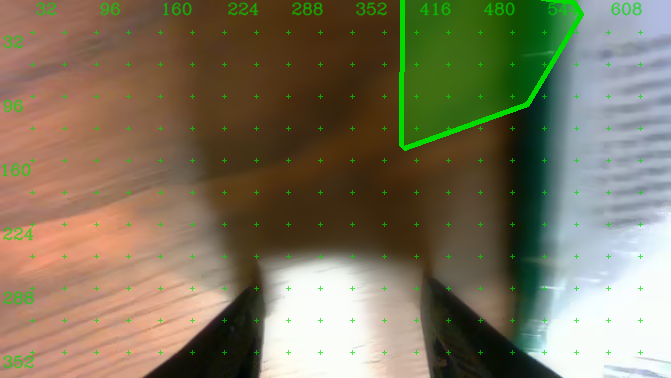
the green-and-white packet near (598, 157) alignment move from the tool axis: Right: 6.5 centimetres; up: 4.3 centimetres
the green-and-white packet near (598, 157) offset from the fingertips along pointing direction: 0.7 centimetres
